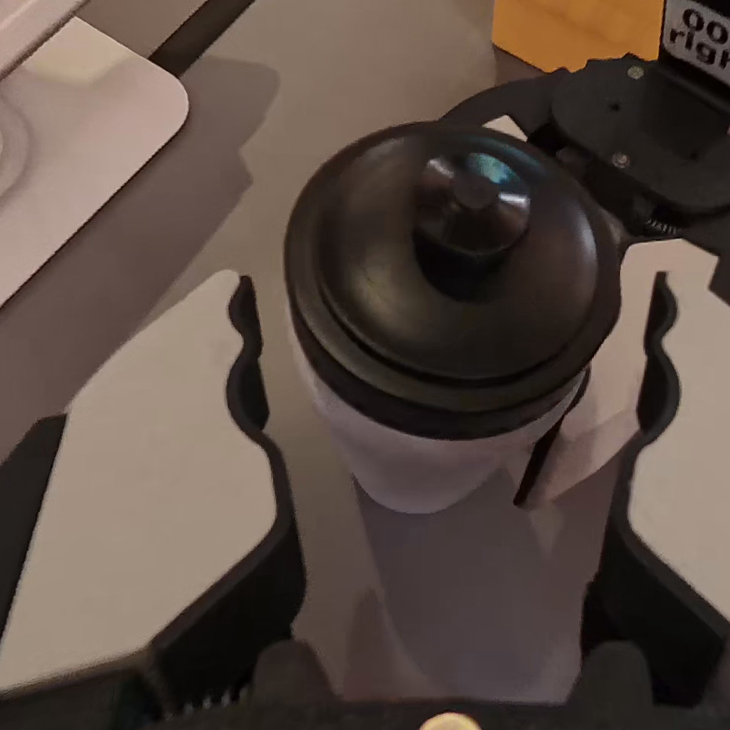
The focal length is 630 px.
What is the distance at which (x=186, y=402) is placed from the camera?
0.309ft

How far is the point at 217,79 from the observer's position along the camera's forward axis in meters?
0.388

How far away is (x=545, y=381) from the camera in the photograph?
110 millimetres

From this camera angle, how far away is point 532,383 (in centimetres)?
11.0

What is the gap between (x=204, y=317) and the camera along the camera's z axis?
0.365ft

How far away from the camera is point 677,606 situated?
6.3 cm

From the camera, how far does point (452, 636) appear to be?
0.969 feet

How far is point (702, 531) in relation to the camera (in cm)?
6.8

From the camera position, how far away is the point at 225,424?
0.297 ft
